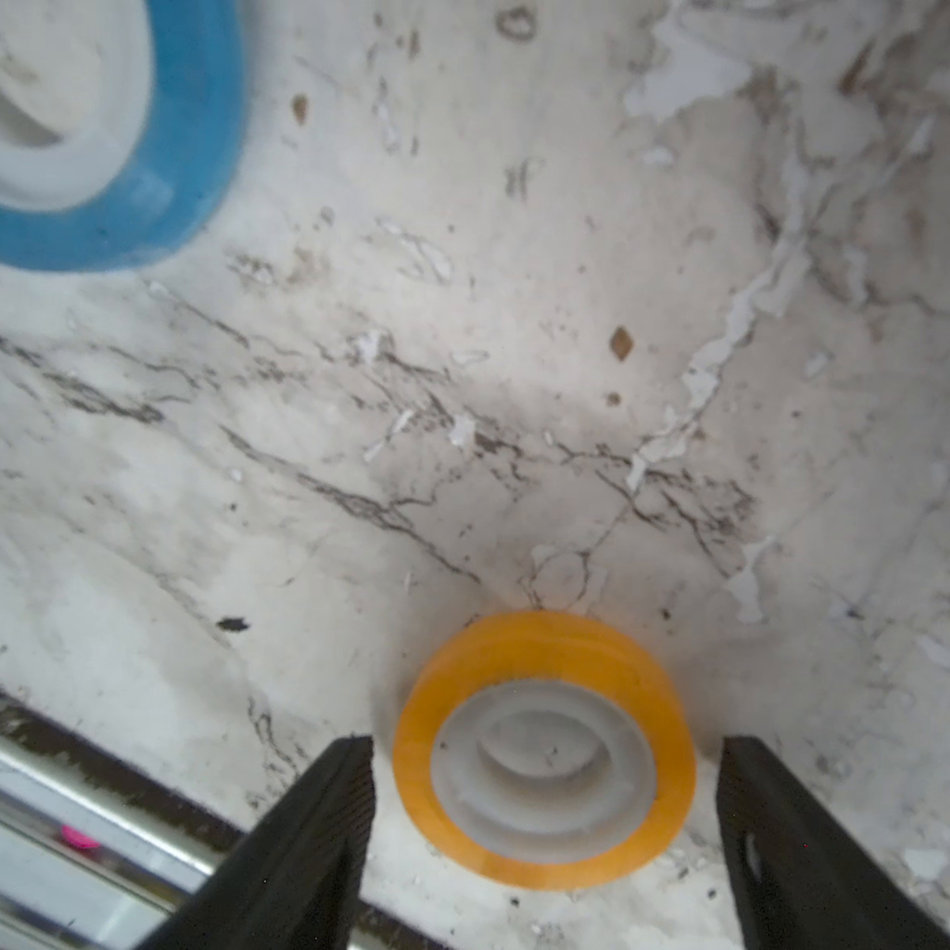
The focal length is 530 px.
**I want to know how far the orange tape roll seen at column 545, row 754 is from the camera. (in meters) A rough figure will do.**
Looks like 0.10 m.

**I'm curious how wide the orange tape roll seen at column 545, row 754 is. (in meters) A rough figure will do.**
0.05 m or so.

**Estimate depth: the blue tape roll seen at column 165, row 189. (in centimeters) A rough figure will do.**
Somewhere near 7 cm.

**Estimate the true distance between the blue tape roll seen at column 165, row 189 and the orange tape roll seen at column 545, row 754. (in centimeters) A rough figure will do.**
Close to 10 cm.

